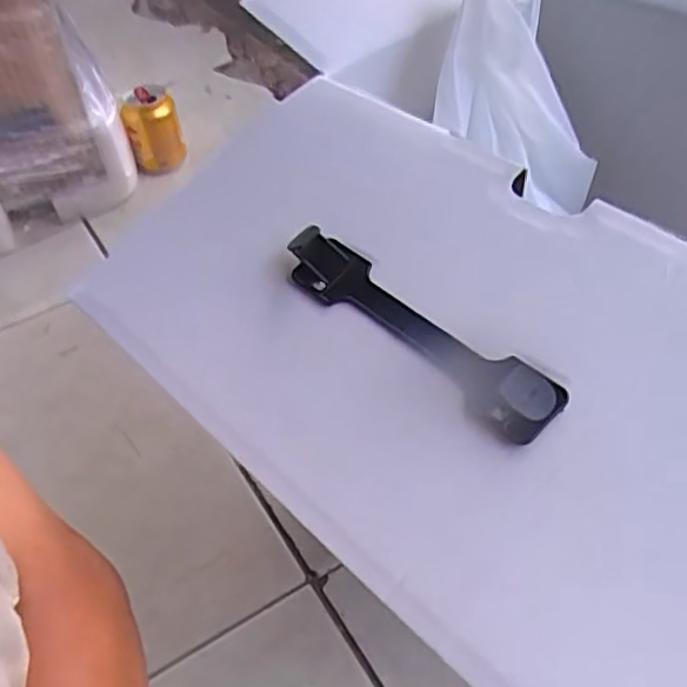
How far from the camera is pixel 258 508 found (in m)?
0.55

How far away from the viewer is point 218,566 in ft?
1.72

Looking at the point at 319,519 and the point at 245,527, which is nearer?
the point at 319,519

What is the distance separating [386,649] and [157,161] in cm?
61.1

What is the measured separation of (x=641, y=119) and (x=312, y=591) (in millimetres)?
615

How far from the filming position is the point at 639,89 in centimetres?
71.4

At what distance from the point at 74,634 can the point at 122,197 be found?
2.131 ft

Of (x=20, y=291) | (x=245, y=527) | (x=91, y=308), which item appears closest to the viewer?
(x=91, y=308)

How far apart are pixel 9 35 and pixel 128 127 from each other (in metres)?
0.18

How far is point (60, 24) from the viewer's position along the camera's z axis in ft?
2.40

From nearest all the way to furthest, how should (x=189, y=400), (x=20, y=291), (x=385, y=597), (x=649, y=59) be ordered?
1. (x=385, y=597)
2. (x=189, y=400)
3. (x=649, y=59)
4. (x=20, y=291)

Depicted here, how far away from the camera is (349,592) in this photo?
1.660 ft

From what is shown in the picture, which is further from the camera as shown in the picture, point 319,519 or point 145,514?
point 145,514

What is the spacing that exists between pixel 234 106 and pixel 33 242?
340 mm

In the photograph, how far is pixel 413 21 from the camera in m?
0.47

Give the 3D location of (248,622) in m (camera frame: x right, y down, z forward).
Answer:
(-0.065, 0.191, 0.494)

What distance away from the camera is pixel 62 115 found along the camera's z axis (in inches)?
29.16

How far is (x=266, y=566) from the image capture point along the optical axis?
52.3 centimetres

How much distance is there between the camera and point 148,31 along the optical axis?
1.12 m

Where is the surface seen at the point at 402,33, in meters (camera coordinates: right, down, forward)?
(0.040, -0.210, 0.491)

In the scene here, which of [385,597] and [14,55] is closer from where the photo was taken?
[385,597]

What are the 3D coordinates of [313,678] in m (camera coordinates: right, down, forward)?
(-0.019, 0.216, 0.468)

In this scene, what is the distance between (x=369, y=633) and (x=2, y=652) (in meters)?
0.34
